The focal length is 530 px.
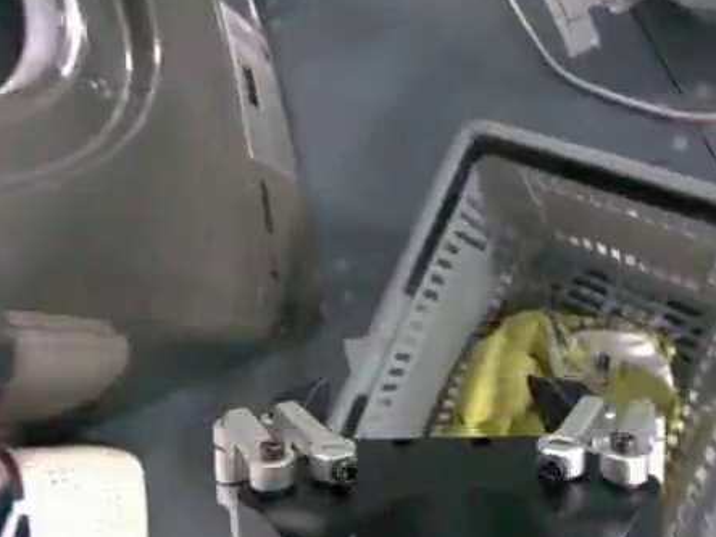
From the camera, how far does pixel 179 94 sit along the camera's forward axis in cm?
51.9

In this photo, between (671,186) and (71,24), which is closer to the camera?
(671,186)

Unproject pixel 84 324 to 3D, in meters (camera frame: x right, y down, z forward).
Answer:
(-0.220, 0.046, 0.455)

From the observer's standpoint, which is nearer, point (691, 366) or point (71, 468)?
point (691, 366)

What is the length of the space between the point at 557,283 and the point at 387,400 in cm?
17.6

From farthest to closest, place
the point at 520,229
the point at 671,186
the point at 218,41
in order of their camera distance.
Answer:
the point at 218,41 → the point at 520,229 → the point at 671,186

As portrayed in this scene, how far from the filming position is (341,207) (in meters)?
0.60

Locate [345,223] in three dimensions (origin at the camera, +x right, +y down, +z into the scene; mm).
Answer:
(-12, -50, 594)

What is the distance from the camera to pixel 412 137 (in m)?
0.56

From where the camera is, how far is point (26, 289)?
1.347 ft

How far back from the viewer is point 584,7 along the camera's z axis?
48.1cm

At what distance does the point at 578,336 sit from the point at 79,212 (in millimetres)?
401

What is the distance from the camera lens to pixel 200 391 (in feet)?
2.22

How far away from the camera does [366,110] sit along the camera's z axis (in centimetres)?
59.7

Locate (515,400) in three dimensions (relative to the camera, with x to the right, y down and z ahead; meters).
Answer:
(0.127, 0.107, 0.419)

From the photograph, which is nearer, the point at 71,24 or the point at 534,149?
the point at 534,149

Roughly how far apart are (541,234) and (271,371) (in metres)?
0.35

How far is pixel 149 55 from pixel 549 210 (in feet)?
1.25

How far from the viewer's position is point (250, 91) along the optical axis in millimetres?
615

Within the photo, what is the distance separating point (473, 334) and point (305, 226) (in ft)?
0.82

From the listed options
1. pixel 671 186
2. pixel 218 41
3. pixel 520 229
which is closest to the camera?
pixel 671 186

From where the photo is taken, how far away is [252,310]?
555mm

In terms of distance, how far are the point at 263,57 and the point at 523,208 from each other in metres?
0.41
